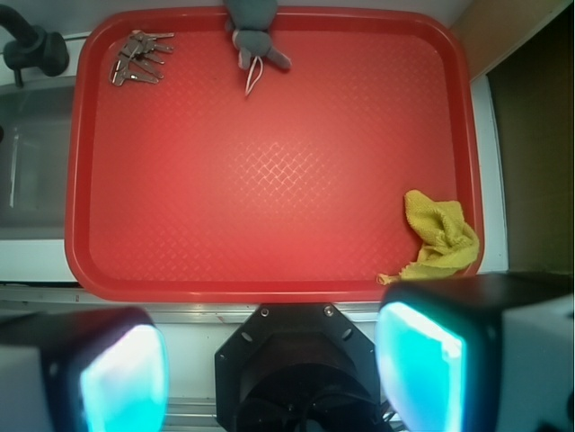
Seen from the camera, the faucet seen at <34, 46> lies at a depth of 26.8 centimeters.
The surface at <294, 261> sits 28.8 centimeters from the camera.
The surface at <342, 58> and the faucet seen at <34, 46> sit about 31.7 centimeters from each other.
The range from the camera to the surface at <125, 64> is 30.0 centimeters.
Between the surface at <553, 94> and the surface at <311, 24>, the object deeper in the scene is the surface at <311, 24>.
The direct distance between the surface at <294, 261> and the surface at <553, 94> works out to 28.1 centimeters.
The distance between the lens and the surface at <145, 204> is 29.1 centimeters.
